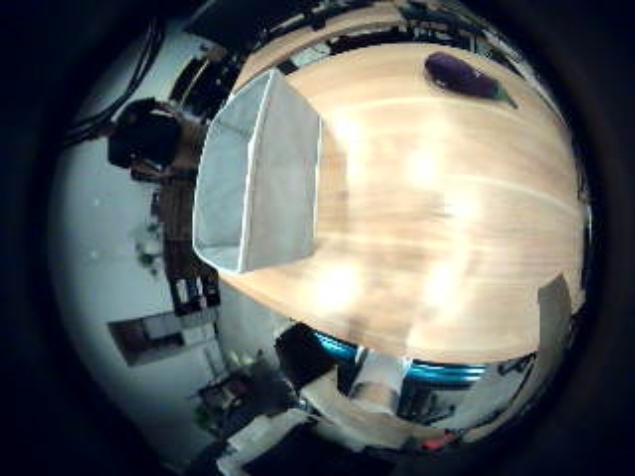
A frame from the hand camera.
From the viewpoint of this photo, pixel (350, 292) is 26.4 cm away.
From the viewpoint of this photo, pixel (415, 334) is 19.6 cm away.
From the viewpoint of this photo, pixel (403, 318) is 21.1 cm away.
